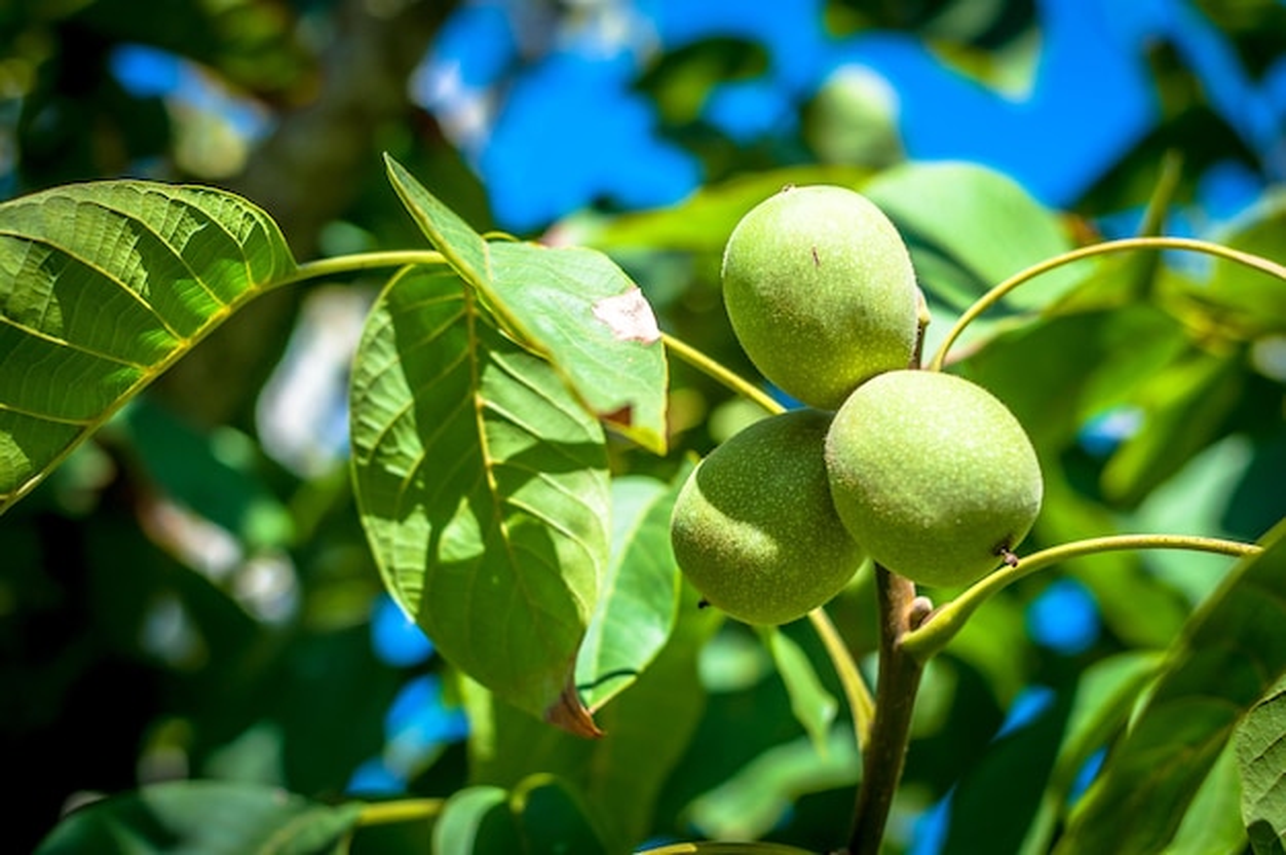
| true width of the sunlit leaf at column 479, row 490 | 5.7cm |
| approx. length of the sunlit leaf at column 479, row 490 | 10.7cm |
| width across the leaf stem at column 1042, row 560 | 0.3cm |
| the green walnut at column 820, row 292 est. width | 4.4cm |
